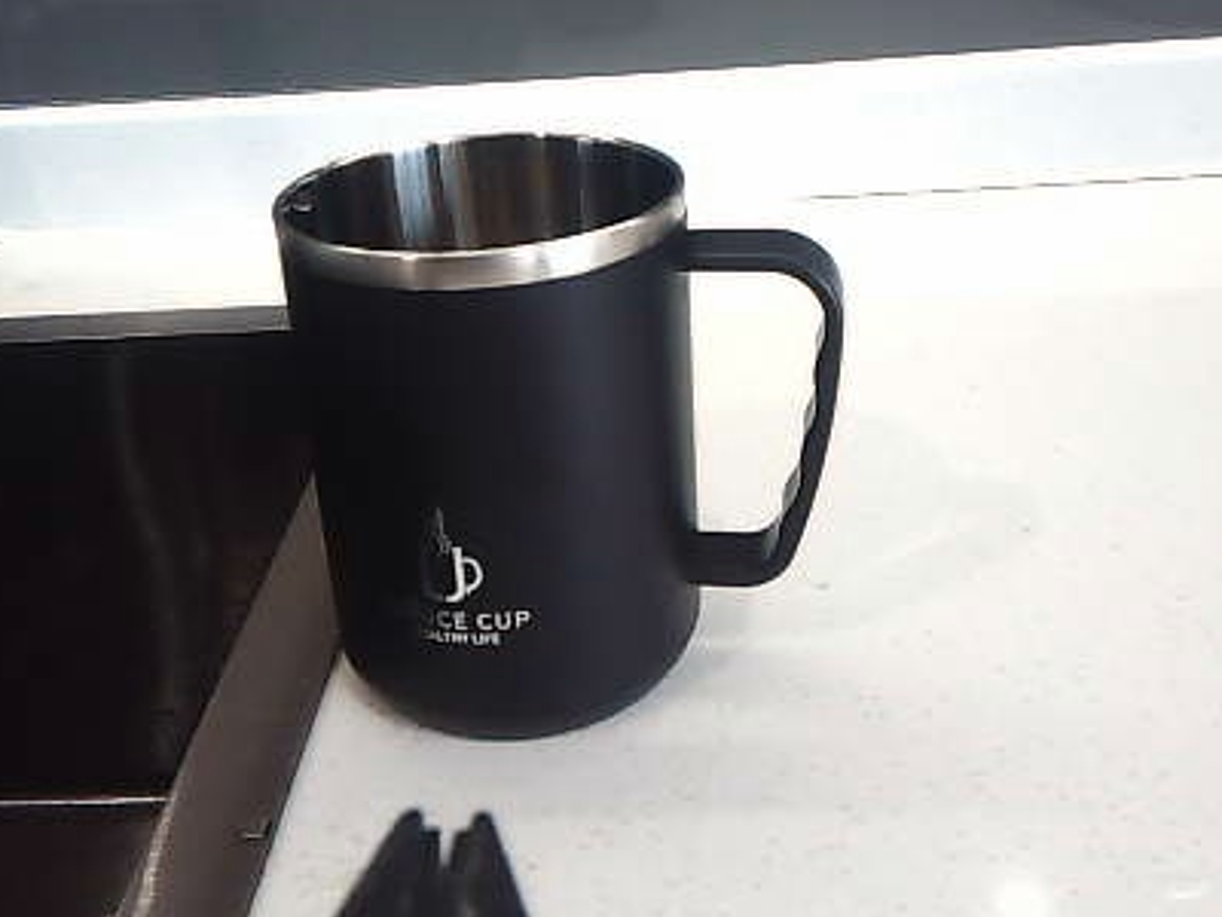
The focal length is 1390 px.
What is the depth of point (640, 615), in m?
0.26
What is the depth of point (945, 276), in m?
0.50
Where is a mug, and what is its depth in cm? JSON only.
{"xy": [487, 288], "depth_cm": 22.5}
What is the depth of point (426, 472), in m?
0.24
